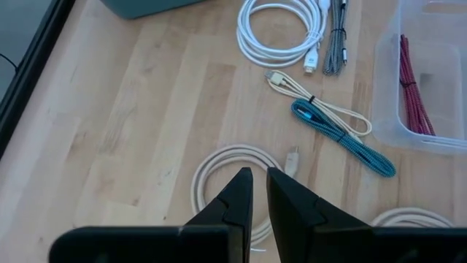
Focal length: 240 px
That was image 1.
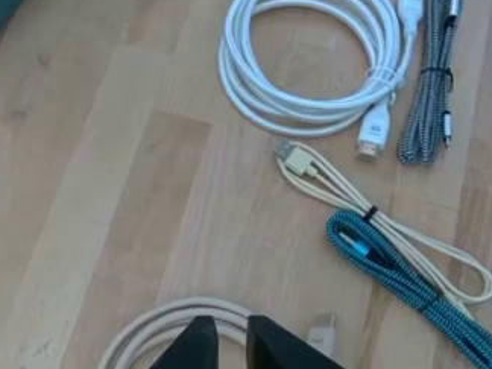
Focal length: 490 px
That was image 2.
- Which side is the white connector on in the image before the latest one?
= right
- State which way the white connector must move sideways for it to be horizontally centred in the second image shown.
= left
